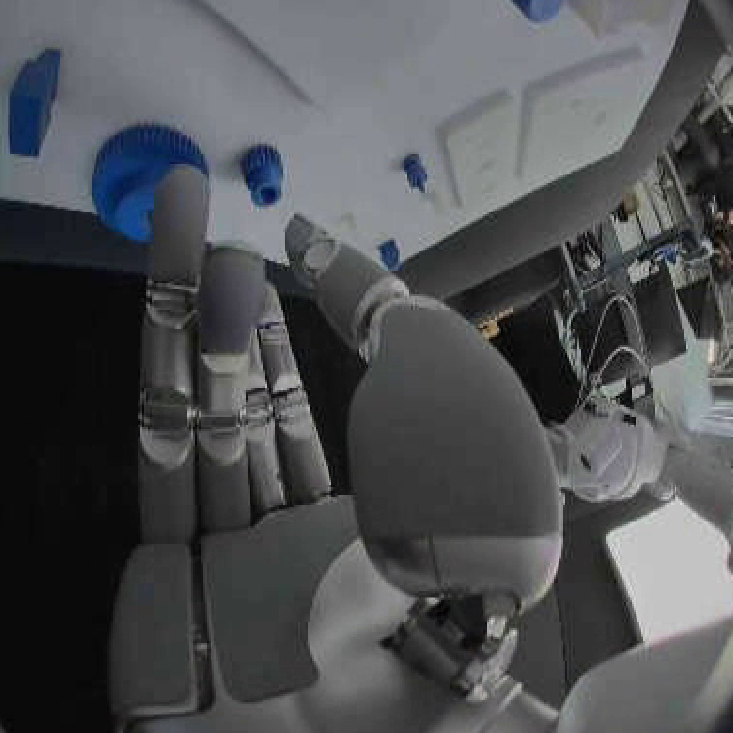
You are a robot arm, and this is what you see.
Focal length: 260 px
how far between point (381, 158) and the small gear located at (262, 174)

Roughly 8.1 cm

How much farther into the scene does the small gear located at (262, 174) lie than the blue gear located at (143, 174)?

Roughly 3.3 cm

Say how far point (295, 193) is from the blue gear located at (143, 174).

Roughly 9.6 cm

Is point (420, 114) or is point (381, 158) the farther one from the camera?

Point (381, 158)

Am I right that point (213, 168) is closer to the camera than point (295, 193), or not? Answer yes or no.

Yes

